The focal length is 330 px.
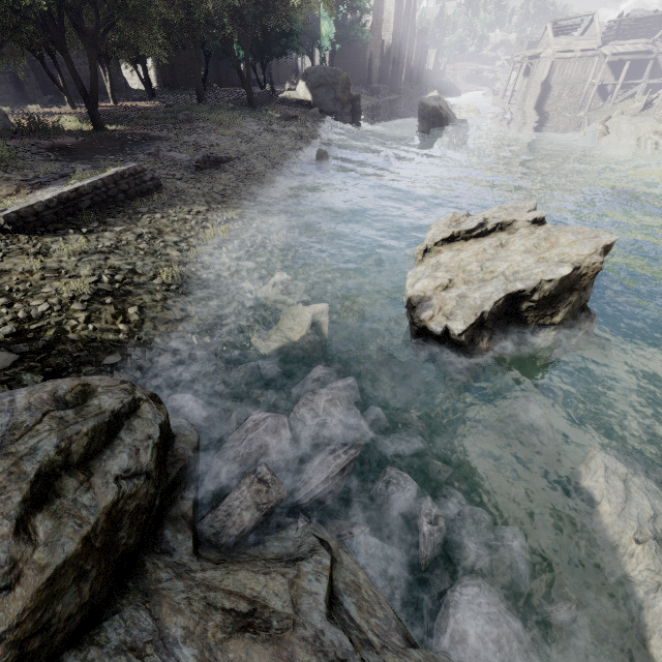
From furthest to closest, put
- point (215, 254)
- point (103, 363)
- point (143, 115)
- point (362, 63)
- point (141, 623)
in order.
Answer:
point (362, 63) → point (143, 115) → point (215, 254) → point (103, 363) → point (141, 623)

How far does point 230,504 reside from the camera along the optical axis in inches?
128

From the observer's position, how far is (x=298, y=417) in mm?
4172

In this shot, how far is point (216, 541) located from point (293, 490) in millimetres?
890

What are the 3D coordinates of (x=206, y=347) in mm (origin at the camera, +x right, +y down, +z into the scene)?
(-2040, 262, 5418)

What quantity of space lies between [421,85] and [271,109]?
68.5 metres

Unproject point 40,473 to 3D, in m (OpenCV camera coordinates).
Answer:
(-1.97, 0.96, 2.24)

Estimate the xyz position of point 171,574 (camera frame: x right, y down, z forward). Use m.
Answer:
(-1.20, 1.82, 2.48)

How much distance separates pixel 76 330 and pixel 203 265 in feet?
9.05

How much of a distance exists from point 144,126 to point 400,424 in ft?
52.6

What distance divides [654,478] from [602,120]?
3774cm

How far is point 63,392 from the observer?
9.36 feet

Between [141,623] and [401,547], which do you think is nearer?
[141,623]

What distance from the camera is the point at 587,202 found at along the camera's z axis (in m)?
14.2

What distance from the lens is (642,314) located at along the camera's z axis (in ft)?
25.5

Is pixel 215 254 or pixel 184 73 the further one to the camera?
pixel 184 73

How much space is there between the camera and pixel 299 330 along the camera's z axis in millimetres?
5969

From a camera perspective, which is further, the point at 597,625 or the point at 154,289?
the point at 154,289

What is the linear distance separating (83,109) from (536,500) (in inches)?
1081

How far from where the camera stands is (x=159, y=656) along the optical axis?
197cm

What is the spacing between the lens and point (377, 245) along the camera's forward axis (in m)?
9.84

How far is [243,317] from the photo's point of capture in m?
6.25

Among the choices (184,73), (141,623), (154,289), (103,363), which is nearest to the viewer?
(141,623)
